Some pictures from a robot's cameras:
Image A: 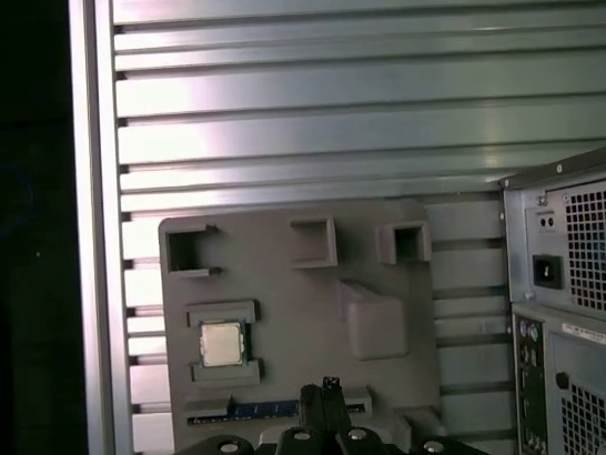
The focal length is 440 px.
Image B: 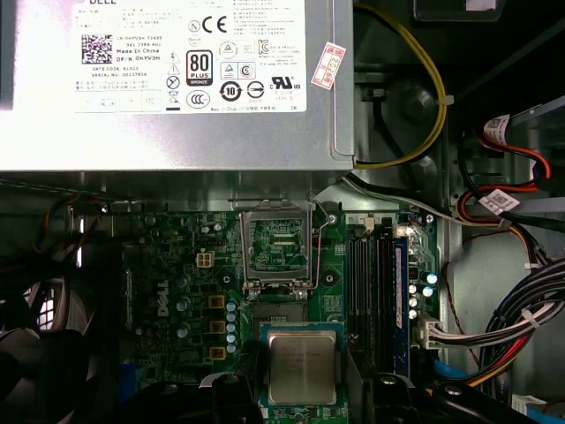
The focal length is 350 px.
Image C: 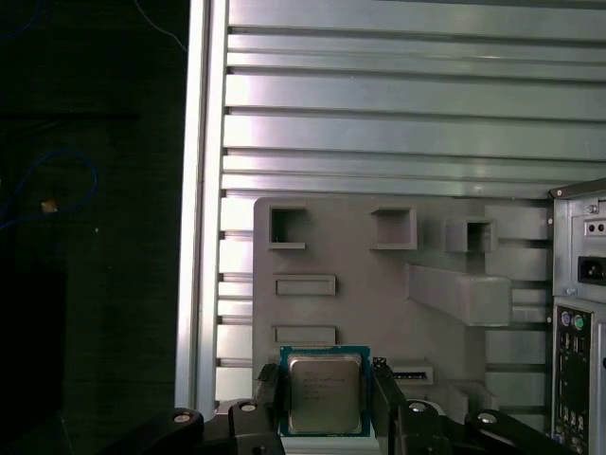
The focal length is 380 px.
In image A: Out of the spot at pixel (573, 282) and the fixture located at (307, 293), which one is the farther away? fixture located at (307, 293)
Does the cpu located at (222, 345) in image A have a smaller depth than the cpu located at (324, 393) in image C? No.
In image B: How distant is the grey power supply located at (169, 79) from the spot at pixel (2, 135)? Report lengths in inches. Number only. 2.3
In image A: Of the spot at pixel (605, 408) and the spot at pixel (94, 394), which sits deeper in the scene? spot at pixel (94, 394)
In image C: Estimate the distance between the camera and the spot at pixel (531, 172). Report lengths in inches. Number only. 14.3
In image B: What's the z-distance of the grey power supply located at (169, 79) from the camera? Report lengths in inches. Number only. 4.5
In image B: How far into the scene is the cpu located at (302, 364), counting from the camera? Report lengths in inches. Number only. 5.9
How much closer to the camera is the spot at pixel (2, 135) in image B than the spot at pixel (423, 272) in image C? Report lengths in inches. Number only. 7.5
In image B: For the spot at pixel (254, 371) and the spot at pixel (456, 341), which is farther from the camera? spot at pixel (456, 341)
